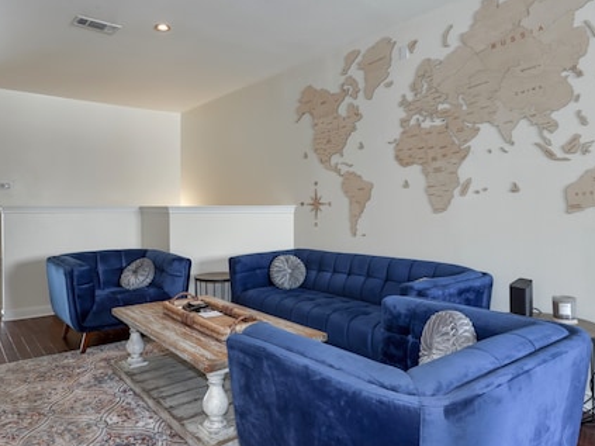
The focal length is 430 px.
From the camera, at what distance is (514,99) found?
2.96 m

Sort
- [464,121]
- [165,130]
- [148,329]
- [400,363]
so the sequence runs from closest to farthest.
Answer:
1. [400,363]
2. [148,329]
3. [464,121]
4. [165,130]

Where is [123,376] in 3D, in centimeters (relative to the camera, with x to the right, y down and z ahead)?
(-119, 104, 286)

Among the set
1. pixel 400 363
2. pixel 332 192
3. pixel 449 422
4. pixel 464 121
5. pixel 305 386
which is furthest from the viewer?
pixel 332 192

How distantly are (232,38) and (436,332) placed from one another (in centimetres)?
314

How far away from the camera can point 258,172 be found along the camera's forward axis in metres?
5.23

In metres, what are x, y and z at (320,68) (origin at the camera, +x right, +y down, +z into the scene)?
(0.22, -1.56, 4.37)

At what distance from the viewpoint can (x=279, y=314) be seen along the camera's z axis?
351cm

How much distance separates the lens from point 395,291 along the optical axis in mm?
3408

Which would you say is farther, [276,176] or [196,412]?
[276,176]

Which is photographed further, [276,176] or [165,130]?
[165,130]

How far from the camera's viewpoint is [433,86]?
340cm

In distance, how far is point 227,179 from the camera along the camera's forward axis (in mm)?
5756

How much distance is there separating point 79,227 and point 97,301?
1.76 m

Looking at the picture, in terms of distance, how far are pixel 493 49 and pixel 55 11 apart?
3.21 m

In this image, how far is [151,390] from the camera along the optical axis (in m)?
2.63

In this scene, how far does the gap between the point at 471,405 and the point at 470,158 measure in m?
2.43

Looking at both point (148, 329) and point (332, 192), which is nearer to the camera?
point (148, 329)

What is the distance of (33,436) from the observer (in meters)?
2.13

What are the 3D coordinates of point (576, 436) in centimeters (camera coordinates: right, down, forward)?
(101, 78, 167)

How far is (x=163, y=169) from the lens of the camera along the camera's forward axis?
21.5 feet

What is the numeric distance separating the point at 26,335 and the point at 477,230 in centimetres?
403

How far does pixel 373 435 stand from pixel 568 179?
2320 mm
